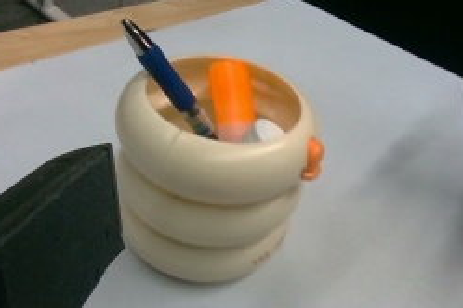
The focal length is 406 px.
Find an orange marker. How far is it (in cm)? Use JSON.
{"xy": [229, 93], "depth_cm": 20.6}
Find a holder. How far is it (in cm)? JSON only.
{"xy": [210, 192], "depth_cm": 17.4}
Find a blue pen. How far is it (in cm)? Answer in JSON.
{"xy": [164, 77], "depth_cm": 19.6}
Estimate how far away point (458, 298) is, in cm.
26.2
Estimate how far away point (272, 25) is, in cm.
52.9
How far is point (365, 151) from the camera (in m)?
0.362
